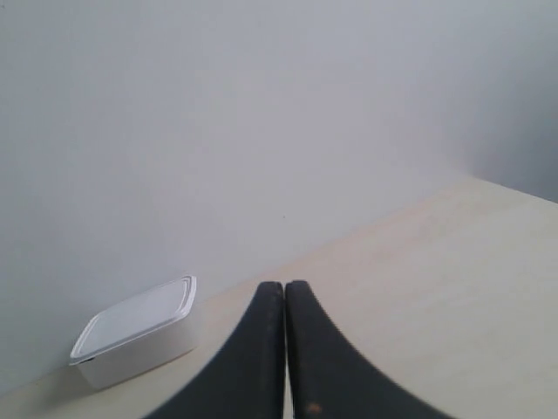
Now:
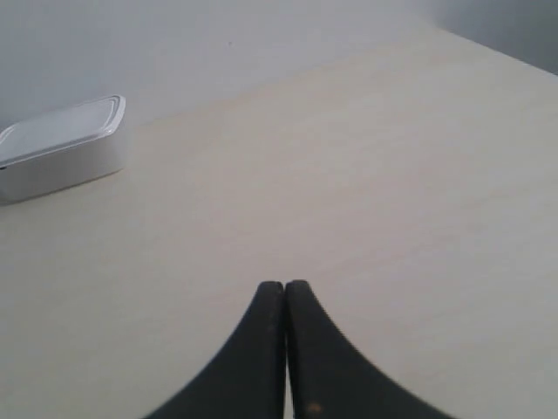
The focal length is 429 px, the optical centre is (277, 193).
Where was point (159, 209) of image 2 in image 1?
hidden
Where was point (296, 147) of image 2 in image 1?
[357, 311]
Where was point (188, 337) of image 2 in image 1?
out of view
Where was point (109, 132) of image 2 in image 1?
[184, 314]
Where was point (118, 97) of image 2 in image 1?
[189, 277]
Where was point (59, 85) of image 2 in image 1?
[140, 272]
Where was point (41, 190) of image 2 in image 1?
[124, 376]
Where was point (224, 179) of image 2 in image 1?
hidden
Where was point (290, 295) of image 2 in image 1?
on the gripper
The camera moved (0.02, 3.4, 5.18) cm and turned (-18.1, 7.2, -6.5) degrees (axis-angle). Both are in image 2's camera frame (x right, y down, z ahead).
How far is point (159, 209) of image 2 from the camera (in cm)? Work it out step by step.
In image 1: hidden, so can't triangulate
Estimated depth ≈ 48.0 cm
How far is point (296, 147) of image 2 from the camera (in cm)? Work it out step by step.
In image 1: (357, 311)
Lens distortion: small
Corrected for the turn = (357, 311) rotated by (18.1, -7.2, 6.5) degrees = (294, 177)
Shift in y = 177 - 147 = 30 px
Pixels from centre = 177 - 193 = -16 px
Depth = (focal length · move down - pixels from centre · move ahead) / shift = (429 · 3.4 - (-16) · 5.18) / 30 = (1458.6 - (-82.88)) / 30 = 1541.48 / 30 = 51.4 cm
